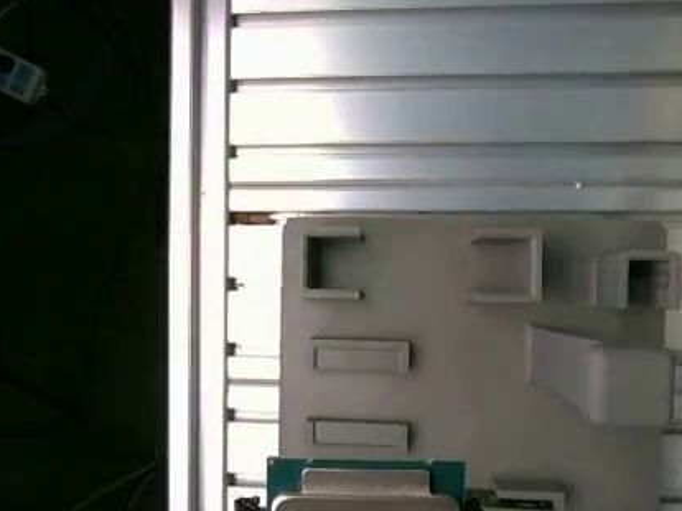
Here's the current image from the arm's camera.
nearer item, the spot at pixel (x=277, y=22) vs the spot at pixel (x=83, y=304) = the spot at pixel (x=277, y=22)
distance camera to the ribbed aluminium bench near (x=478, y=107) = 38.8 centimetres
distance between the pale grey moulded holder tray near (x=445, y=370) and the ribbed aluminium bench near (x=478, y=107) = 15.3 centimetres
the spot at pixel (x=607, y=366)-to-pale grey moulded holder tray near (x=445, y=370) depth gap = 13.9 centimetres
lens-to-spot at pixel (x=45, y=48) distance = 124.5 centimetres
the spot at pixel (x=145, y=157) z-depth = 122.8 centimetres
